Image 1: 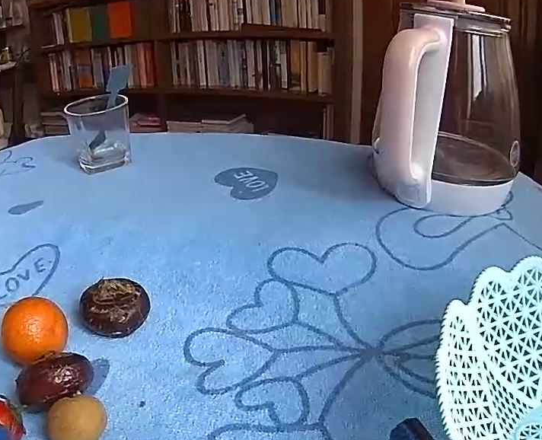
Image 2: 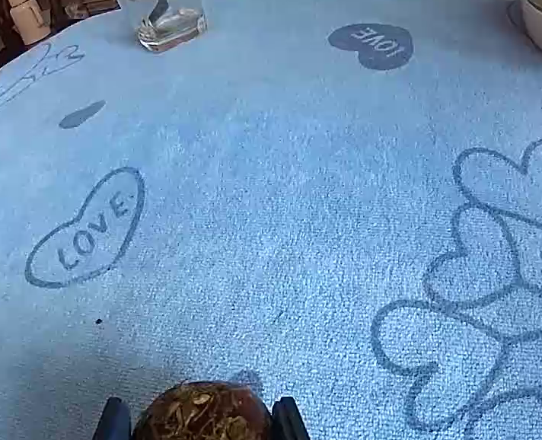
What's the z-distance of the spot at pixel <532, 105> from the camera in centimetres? about 24.6 centimetres
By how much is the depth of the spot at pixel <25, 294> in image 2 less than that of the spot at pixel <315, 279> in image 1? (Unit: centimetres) 10.3 centimetres
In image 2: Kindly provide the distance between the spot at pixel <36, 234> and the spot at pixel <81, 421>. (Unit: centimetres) about 12.0 centimetres
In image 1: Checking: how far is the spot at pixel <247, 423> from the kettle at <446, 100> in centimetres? about 32.4 centimetres
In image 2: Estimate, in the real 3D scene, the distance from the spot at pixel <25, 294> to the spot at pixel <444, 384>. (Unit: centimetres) about 19.2 centimetres
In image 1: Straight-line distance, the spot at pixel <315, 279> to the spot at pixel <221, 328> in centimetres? about 7.6 centimetres
